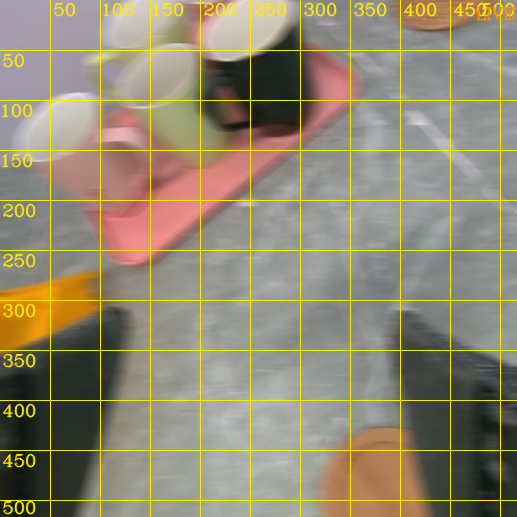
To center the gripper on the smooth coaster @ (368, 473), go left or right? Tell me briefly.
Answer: Right!
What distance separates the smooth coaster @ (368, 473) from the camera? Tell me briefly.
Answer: Roughly 306 mm.
